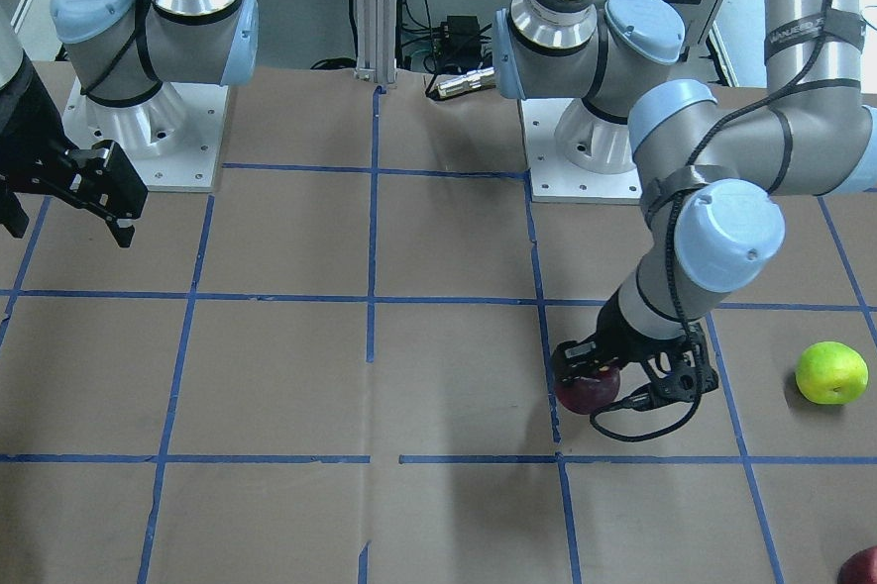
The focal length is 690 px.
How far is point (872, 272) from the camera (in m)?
1.039
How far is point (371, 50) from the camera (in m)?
1.145
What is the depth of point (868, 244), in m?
1.066
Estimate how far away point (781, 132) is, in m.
0.576
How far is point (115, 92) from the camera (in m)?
0.975
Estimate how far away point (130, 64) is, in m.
0.932
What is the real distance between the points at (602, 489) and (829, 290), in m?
0.490
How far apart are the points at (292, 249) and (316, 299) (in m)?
0.098
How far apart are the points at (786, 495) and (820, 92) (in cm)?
49.6
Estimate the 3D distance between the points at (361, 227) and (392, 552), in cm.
48.4
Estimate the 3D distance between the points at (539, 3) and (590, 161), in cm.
28.7
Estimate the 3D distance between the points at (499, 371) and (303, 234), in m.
0.361
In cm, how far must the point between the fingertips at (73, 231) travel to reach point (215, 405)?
33.8
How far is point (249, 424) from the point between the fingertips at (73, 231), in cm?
34.8
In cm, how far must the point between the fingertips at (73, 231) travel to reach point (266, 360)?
35.7
